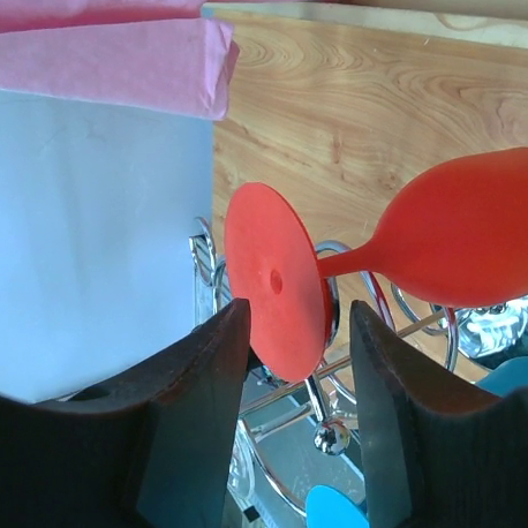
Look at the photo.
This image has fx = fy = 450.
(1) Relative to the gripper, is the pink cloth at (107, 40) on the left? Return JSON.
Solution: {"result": true}
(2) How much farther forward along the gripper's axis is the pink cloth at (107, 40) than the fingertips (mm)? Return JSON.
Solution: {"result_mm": 222}
